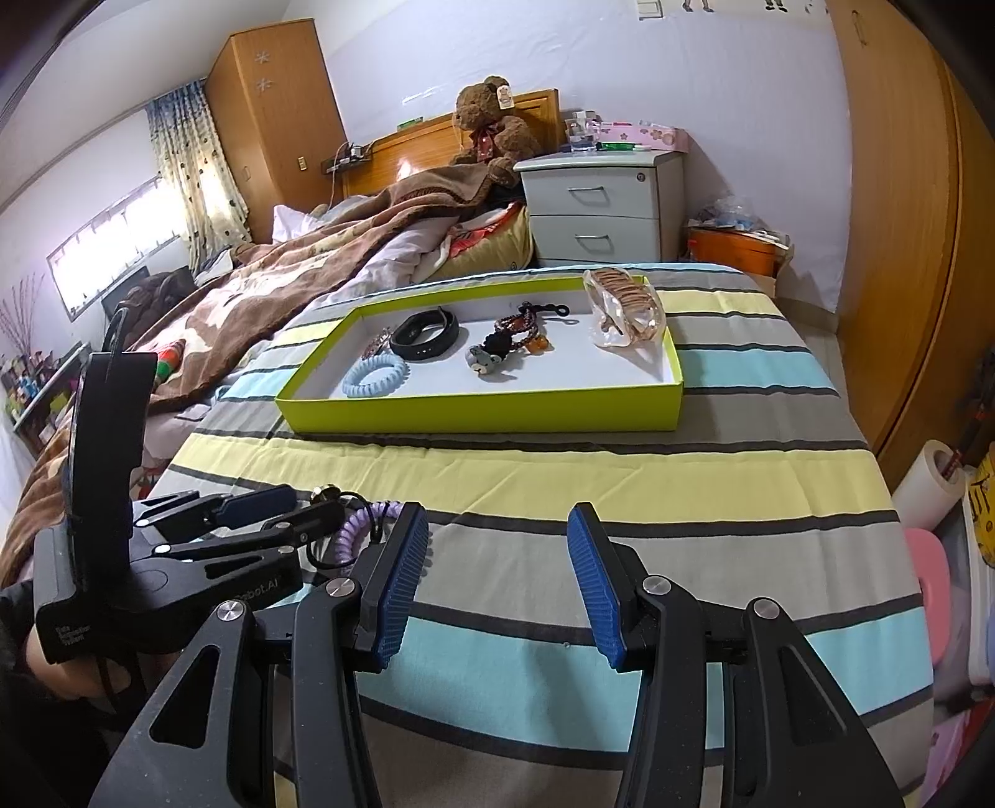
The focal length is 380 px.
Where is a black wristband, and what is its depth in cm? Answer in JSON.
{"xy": [402, 340], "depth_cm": 31.9}
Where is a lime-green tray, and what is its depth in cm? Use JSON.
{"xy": [551, 399], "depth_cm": 20.0}
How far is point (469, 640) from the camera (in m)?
0.14
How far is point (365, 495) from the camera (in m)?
0.21
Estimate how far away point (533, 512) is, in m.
0.18
